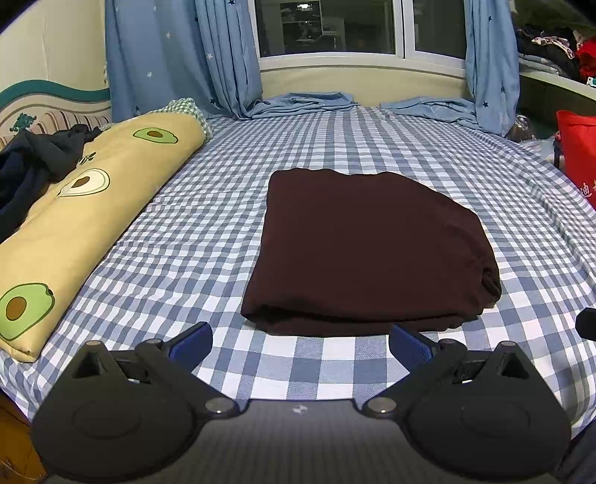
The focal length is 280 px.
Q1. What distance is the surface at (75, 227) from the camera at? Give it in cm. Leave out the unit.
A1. 38.3

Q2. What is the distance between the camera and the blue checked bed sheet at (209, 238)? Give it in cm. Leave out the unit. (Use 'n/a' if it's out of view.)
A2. 45.1

